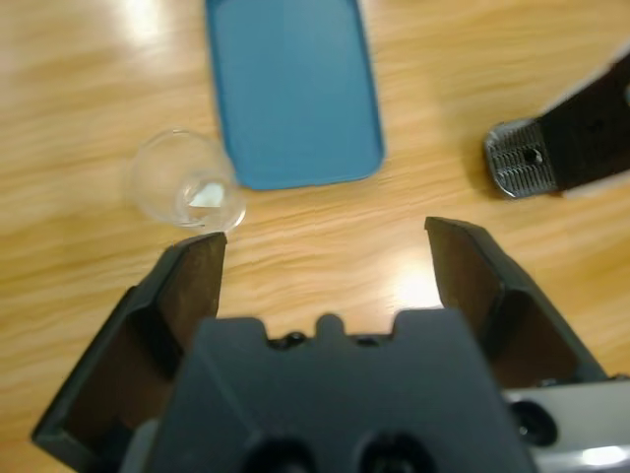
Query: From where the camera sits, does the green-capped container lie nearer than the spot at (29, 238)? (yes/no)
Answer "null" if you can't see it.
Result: null
